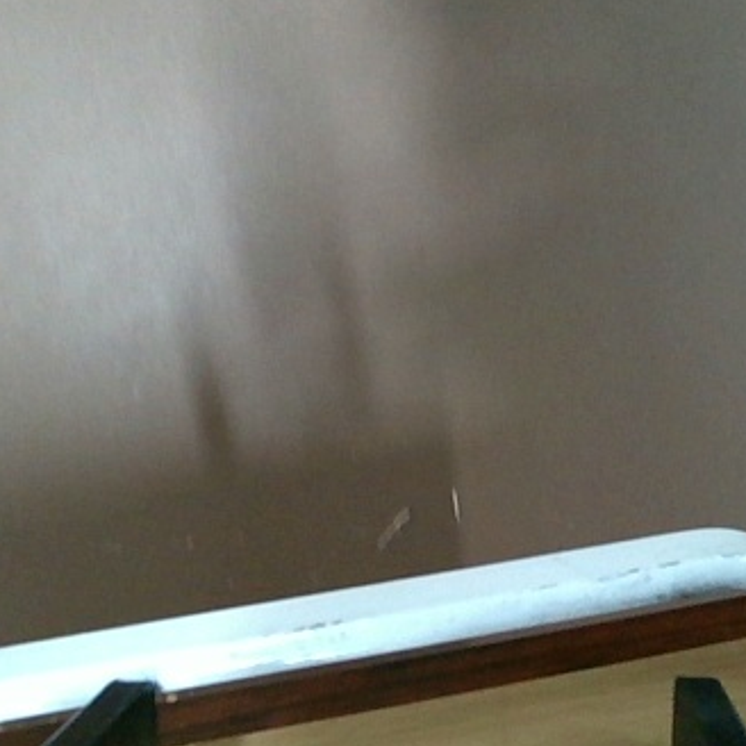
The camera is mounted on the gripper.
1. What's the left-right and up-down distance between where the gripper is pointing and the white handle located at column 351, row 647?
Left by 1.1 cm, up by 1.5 cm.
